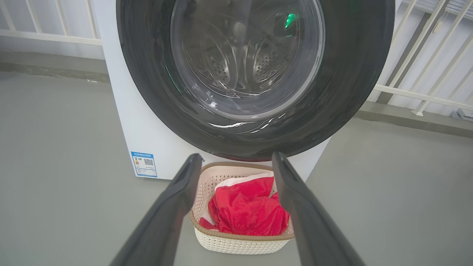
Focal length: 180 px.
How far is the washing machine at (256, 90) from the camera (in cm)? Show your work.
Actual size ≈ 60.0 cm
Edges: (112, 90), (371, 90)
Size in the image = 371 - 112 = 259 px
Distance = focal length · actual size / size in the image = 180 · 60.0 / 259 = 41.7 cm
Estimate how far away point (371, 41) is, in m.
0.334
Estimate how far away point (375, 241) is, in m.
0.602
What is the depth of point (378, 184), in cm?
85.0
